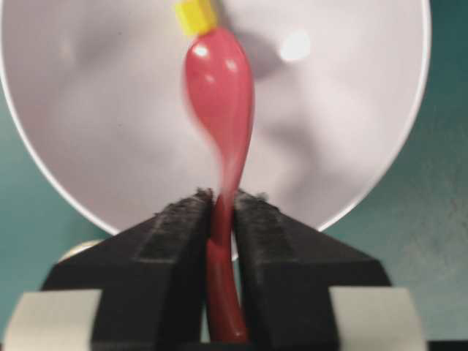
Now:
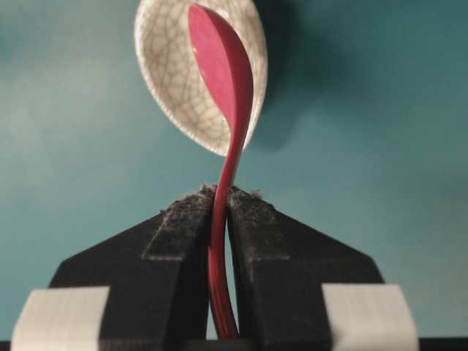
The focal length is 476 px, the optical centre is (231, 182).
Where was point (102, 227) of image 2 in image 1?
out of view
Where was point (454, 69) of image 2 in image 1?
hidden
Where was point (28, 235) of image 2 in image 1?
out of view
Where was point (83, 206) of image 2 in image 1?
out of view
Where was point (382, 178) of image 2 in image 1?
out of view
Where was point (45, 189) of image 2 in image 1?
out of view
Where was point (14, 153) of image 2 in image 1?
out of view
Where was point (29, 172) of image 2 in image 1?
out of view
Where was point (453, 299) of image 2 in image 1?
out of view
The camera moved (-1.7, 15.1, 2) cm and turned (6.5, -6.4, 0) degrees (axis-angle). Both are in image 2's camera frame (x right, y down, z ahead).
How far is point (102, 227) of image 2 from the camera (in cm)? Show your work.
Same point in image 1: out of view, so can't triangulate
Depth ≈ 29.6 cm
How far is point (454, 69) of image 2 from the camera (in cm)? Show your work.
Same point in image 1: hidden, so can't triangulate
Depth ≈ 23.1 cm
